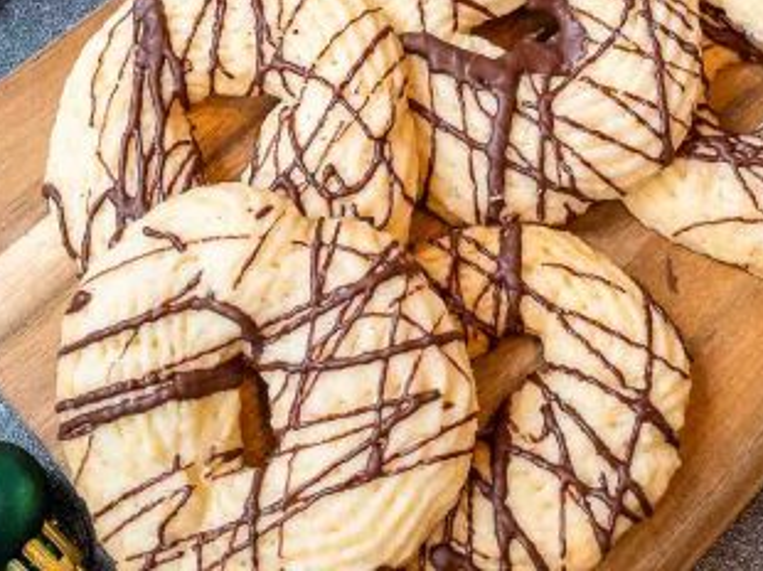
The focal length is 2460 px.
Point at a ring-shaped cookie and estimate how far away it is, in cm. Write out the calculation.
Position in the image: (237, 57)
Edges: (55, 126), (404, 67)
Apparent span = √((404 - 55)² + (126 - 67)²) = 354 px
Physical span ≈ 7.0 cm
Distance from the camera = focal length × physical span / apparent span = 2460 × 7.0 / 354 = 48.6 cm
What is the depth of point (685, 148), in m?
0.490
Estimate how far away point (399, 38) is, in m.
0.490
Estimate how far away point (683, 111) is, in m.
0.485
